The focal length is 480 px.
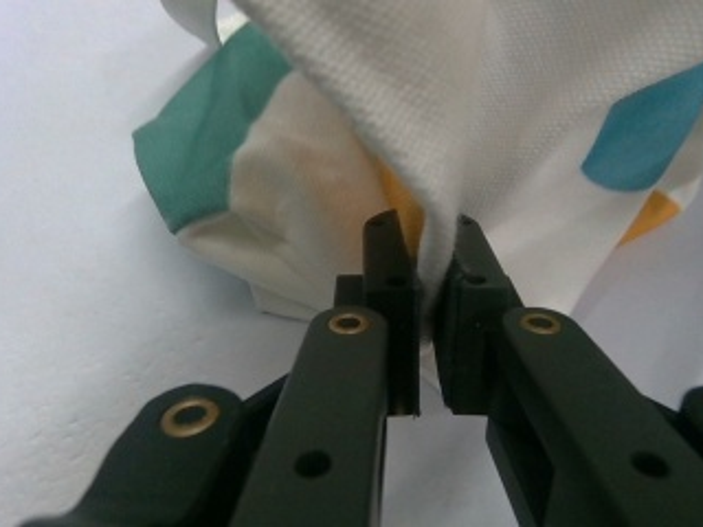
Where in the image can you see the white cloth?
(491, 99)

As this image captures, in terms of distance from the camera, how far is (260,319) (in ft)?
0.48

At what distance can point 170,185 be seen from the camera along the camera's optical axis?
13.3 cm

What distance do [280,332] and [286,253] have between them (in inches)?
1.26

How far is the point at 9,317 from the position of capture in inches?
5.72

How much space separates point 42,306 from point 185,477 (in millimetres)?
119

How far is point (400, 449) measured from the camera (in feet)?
0.43

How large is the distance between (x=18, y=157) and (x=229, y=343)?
0.10m

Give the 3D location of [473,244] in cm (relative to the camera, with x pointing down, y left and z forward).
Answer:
(-0.4, -2.5, 9.8)

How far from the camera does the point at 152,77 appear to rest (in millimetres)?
196

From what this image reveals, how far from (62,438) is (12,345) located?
0.107ft

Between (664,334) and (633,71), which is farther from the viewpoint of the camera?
(664,334)

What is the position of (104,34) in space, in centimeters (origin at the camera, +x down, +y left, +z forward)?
(-9.7, 10.3, 20.7)

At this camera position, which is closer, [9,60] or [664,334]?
[664,334]

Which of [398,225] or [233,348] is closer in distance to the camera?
[398,225]

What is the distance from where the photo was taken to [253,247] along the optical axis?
4.80 inches

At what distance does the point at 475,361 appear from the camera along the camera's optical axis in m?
0.09

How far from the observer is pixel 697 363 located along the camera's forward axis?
0.14m
